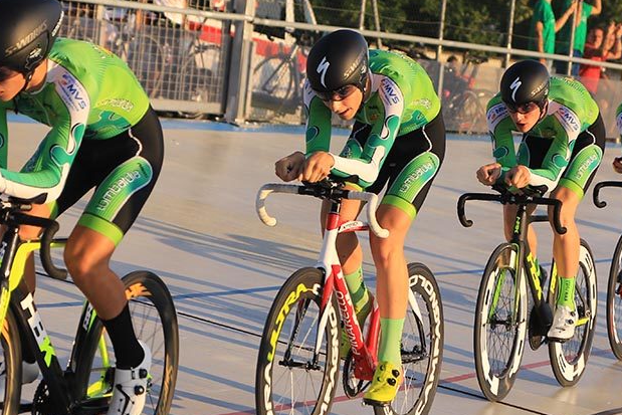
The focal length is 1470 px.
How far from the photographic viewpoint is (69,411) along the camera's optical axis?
14.8 feet

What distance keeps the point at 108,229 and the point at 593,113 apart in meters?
3.54

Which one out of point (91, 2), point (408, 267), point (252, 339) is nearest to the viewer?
point (408, 267)

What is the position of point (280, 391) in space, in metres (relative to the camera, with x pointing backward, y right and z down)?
(-5.34, -0.11, 0.67)

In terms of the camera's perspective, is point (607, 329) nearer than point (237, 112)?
Yes

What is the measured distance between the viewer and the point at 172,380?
5.02m

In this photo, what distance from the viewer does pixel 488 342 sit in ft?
22.0

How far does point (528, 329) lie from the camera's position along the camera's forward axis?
7.08 m

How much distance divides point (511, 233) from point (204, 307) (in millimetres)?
1923

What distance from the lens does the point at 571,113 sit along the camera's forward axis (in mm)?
7089

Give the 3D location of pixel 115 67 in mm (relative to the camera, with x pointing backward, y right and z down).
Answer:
(-4720, -625, -446)

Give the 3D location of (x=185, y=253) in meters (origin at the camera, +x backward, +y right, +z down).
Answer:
(-9.46, -0.80, 0.30)

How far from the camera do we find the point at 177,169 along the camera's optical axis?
516 inches

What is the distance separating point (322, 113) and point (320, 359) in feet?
3.17

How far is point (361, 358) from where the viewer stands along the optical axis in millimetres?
5630

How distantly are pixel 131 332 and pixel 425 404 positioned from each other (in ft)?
5.89

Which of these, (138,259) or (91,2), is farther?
(91,2)

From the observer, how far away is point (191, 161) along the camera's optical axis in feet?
45.1

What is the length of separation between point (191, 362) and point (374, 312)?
52.8 inches

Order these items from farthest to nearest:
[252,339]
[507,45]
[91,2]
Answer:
[507,45] > [91,2] > [252,339]

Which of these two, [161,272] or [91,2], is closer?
[161,272]

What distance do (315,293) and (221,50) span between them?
39.3ft

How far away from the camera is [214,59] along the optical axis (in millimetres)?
17064
